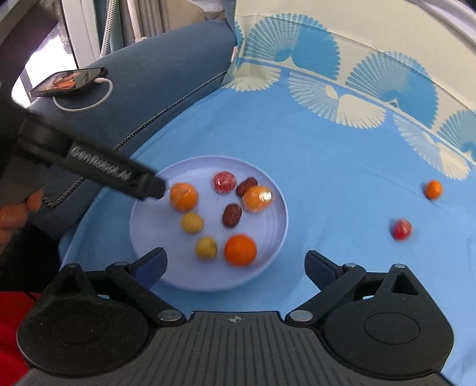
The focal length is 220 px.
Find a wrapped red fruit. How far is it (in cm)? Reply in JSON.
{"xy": [224, 182], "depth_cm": 29.8}
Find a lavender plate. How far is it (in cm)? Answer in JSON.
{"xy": [149, 226], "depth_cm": 27.1}
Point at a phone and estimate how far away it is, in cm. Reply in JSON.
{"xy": [70, 80], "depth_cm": 23.7}
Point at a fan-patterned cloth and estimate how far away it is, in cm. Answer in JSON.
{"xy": [342, 98], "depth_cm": 47.4}
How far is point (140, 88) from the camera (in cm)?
31.7
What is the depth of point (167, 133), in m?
0.377
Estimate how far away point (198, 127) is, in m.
0.406
